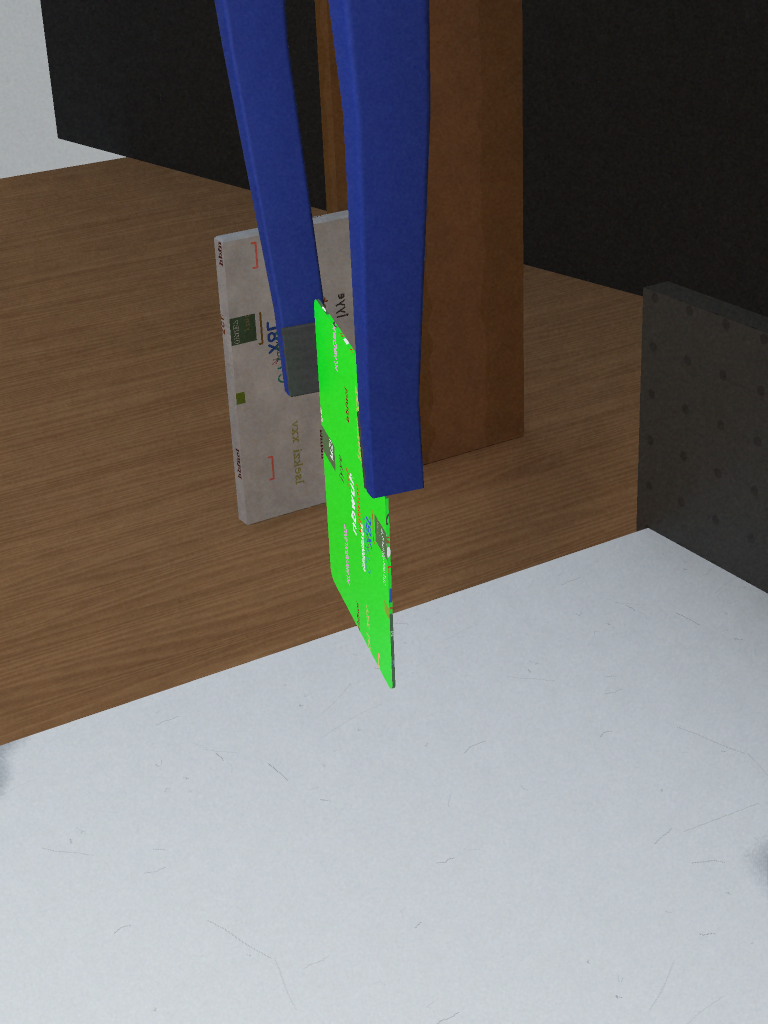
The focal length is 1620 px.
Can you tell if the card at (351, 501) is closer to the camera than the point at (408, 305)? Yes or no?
no
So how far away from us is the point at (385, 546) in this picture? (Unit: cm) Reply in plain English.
Depth: 38 cm.
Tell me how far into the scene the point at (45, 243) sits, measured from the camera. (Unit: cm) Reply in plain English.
426 cm from the camera.
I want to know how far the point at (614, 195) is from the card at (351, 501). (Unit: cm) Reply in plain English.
Somewhere around 334 cm.
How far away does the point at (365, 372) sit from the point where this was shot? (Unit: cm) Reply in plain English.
Close to 34 cm.
